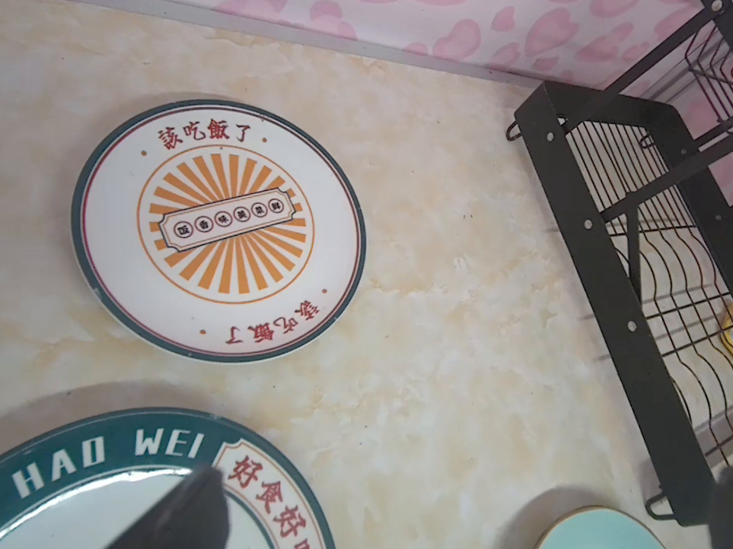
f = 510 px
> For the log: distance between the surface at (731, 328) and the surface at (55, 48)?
0.713 m.
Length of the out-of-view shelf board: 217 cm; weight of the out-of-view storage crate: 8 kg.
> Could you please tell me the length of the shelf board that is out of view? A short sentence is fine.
The shelf board is 217 cm long.
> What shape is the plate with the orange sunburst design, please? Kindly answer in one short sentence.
The plate is round.
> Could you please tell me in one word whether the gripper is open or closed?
Open
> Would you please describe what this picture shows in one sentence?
The picture shows two decorated plates with Chinese characters on a beige marbled surface, with part of a pale green round item at the bottom, a black metal rack on the right and a pink heart pattern at the top.
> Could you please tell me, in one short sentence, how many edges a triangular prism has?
A triangular prism has nine edges.
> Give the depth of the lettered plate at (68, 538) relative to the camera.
0.284 m.
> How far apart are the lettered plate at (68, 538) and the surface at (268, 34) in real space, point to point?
0.359 m.
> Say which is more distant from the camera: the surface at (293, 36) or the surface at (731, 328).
The surface at (731, 328).
